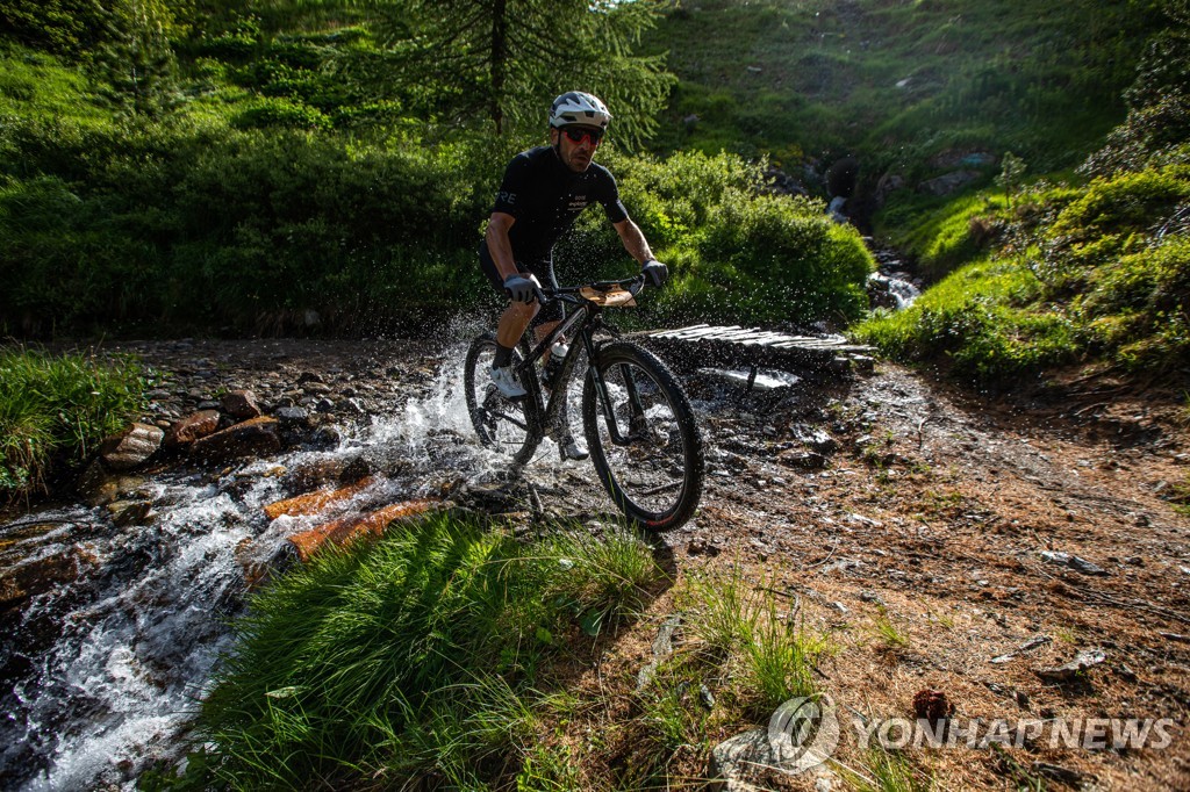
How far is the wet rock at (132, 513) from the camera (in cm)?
434.0
